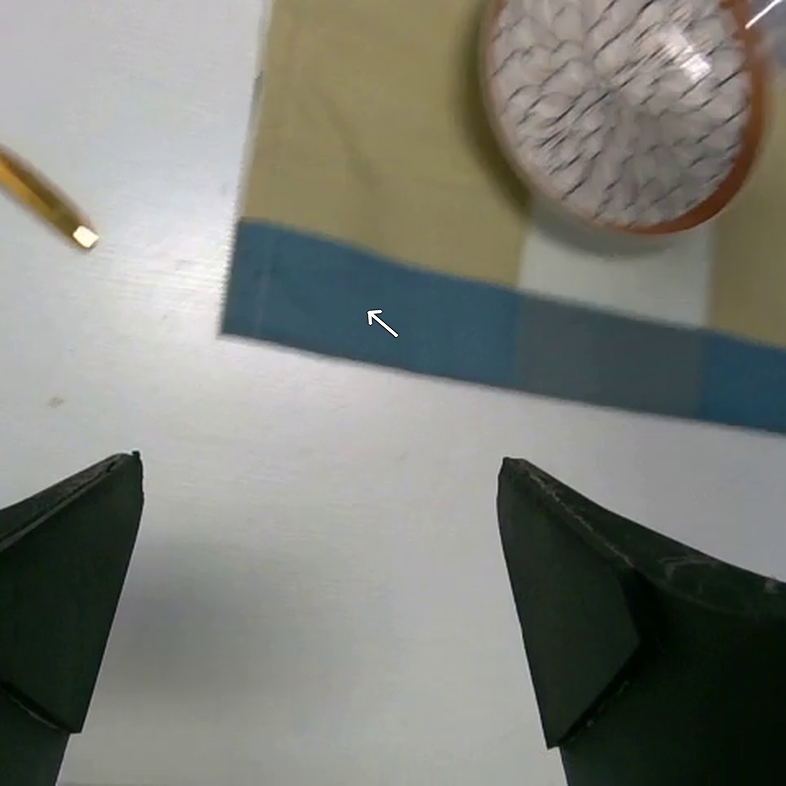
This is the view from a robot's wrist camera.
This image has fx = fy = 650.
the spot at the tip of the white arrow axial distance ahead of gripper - 0.203 m.
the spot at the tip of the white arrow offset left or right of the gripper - Right by 0.022 m.
